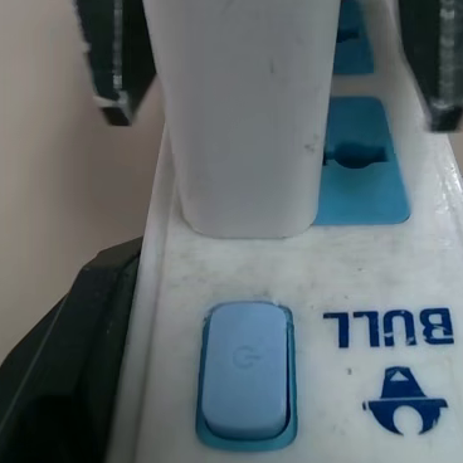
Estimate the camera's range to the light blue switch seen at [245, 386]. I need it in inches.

2.6 inches

